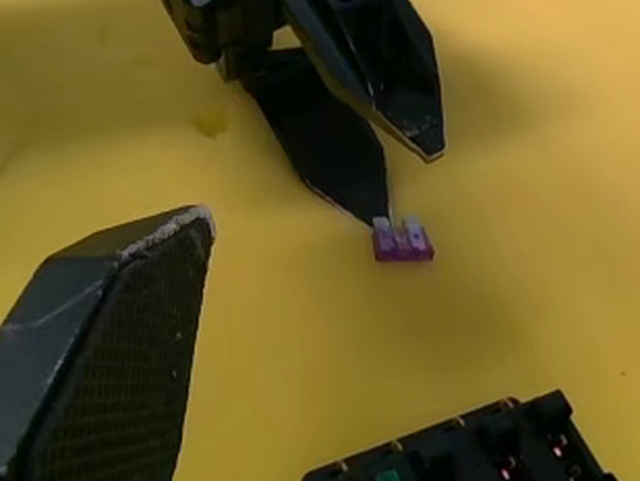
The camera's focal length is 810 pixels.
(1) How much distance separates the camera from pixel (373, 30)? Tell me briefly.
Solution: The camera is 198 mm from pixel (373, 30).
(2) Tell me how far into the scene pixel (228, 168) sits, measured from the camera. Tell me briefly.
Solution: Maybe 262 mm.
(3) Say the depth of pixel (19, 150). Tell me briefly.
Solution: Looks like 251 mm.
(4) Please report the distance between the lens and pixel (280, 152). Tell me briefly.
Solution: Around 271 mm.
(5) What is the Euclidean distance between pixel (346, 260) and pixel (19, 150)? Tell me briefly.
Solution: Close to 103 mm.
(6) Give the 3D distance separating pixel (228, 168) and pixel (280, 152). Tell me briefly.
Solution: About 19 mm apart.
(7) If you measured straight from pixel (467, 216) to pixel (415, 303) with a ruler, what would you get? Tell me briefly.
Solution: The distance is about 43 mm.
